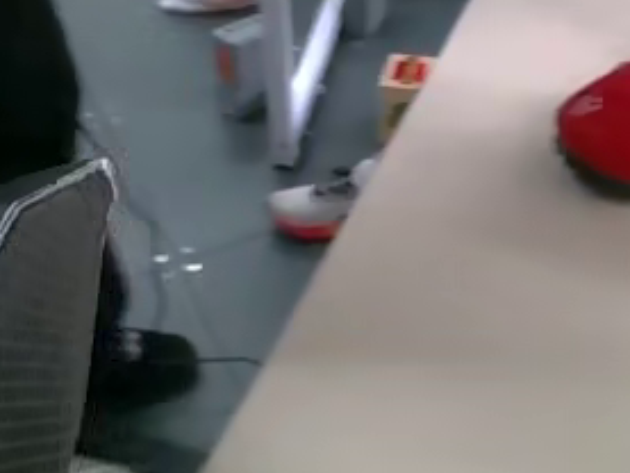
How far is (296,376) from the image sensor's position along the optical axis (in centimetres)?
33.5

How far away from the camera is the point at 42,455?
81mm

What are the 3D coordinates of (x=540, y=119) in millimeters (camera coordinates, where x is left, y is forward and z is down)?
(-115, 445, -60)

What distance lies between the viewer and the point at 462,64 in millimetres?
482

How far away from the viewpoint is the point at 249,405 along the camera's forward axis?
32.8cm

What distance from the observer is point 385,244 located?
1.265 ft

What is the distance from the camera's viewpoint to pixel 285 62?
1.42m

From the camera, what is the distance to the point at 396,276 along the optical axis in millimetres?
371

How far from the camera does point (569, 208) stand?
0.40m

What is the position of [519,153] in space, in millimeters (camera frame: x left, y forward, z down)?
(-100, 427, -41)

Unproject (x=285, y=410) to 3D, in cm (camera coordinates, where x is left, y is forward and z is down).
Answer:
(1.1, 32.4, 6.1)

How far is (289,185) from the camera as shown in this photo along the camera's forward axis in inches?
58.29
